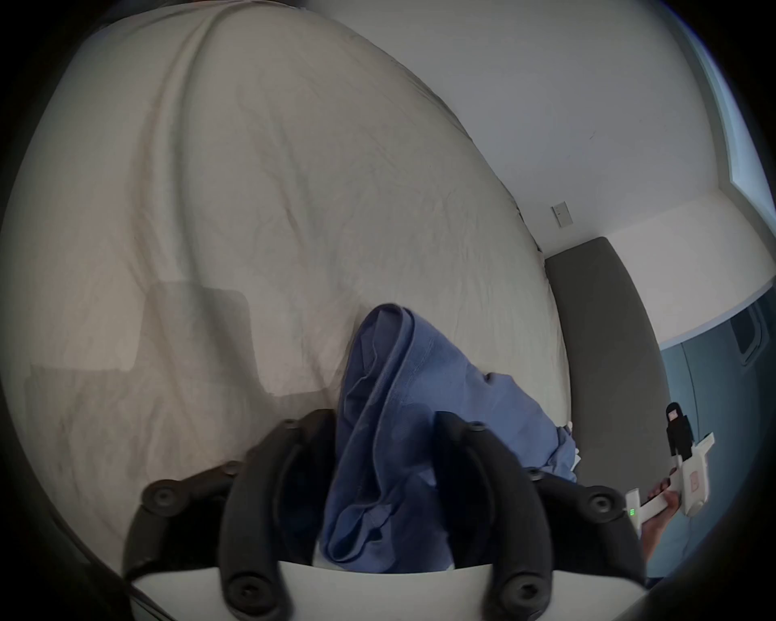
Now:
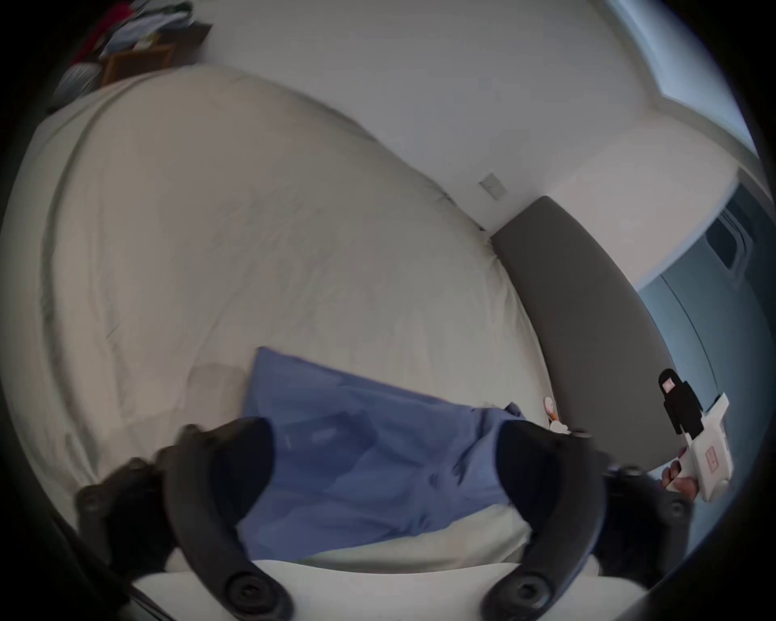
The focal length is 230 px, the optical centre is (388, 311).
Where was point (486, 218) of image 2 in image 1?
[545, 240]
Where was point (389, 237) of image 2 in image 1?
[505, 257]
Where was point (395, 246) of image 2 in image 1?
[509, 267]
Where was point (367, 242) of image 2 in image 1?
[498, 262]
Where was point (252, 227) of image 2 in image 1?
[442, 229]
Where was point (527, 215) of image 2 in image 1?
[583, 250]
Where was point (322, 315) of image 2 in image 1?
[491, 332]
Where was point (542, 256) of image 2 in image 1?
[589, 294]
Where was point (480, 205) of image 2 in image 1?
[544, 228]
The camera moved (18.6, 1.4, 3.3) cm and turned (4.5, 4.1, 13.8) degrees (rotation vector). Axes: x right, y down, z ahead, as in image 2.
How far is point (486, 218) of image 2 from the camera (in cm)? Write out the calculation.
In image 1: (545, 240)
Lens distortion: too large to triangulate
Depth by eye ≈ 132.5 cm
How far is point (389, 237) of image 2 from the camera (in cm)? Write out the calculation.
In image 1: (505, 257)
Lens distortion: too large to triangulate
Depth by eye ≈ 43.9 cm
